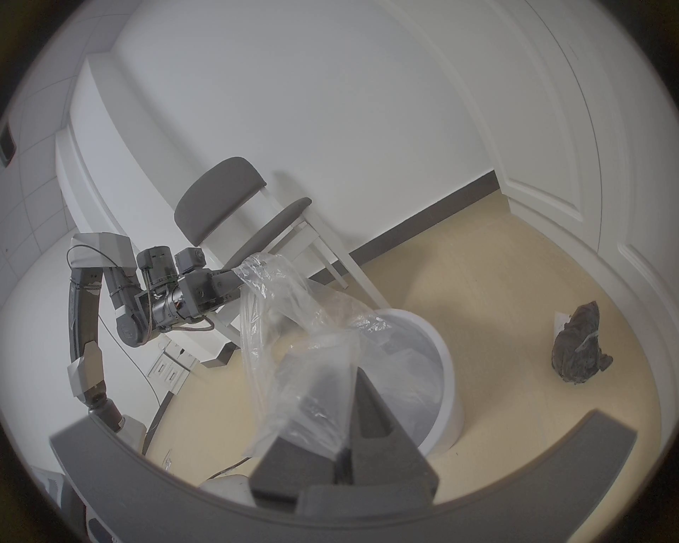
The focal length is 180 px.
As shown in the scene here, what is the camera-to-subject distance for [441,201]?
709 mm

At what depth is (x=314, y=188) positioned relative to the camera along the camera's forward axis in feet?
2.53

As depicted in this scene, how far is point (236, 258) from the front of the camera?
1.161 ft

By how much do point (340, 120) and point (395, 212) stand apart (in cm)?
45.3

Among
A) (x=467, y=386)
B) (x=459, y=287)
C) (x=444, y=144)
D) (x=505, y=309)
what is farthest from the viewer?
(x=444, y=144)

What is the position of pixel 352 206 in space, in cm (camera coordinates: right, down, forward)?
(5.8, -29.3, 79.6)

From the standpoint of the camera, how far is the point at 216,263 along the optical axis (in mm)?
660

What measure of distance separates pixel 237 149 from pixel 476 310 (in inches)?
43.37

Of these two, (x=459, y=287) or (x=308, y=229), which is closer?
(x=308, y=229)

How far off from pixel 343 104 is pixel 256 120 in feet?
1.26

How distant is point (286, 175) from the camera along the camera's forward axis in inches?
29.45

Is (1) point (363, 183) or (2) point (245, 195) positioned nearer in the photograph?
(2) point (245, 195)

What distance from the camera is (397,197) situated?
2.418ft

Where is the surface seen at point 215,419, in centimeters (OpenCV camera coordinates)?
(-69.4, 82.4, 72.5)

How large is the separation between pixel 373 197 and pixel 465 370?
0.70m

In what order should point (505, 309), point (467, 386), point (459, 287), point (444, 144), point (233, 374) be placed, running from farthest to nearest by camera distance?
point (233, 374)
point (444, 144)
point (459, 287)
point (505, 309)
point (467, 386)

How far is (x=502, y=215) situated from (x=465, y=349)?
0.53 meters

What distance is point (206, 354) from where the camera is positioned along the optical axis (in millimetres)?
1194

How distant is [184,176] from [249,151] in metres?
0.38

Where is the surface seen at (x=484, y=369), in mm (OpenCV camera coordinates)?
(295, 198, 281)

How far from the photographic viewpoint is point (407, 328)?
0.23 metres

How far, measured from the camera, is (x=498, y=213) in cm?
53.7

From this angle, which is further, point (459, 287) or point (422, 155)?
point (422, 155)
